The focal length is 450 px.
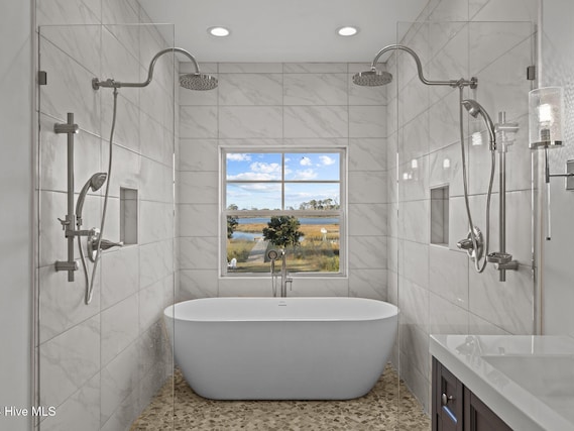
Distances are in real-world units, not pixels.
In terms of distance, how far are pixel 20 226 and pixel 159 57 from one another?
38.4 inches

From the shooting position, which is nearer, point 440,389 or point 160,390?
point 440,389

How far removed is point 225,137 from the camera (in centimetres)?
448

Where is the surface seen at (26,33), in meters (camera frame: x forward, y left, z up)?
(2.00, 1.16, 0.81)

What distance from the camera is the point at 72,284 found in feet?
6.74

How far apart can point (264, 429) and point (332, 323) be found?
0.86 meters

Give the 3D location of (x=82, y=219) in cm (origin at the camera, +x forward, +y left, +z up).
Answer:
(204, 93, -2)

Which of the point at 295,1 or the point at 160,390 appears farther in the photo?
the point at 295,1

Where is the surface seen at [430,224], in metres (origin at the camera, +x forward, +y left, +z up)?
(2.21, -0.70, -0.04)

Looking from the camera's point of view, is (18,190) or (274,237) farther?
(274,237)

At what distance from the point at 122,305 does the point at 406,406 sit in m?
1.54

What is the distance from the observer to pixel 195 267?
4.36 metres

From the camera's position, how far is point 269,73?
4.50 meters

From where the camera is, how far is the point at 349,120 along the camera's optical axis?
14.9 feet

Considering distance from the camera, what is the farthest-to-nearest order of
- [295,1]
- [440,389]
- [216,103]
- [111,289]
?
[216,103] > [295,1] > [111,289] > [440,389]

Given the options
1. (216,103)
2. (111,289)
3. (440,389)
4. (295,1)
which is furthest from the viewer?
(216,103)

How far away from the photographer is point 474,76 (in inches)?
81.7

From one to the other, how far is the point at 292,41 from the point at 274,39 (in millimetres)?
158

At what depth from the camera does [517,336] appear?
70.2 inches

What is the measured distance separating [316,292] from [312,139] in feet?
5.03

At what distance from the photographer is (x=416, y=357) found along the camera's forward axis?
2434 mm

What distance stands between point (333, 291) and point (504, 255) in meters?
2.60

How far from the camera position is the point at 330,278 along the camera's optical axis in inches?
179
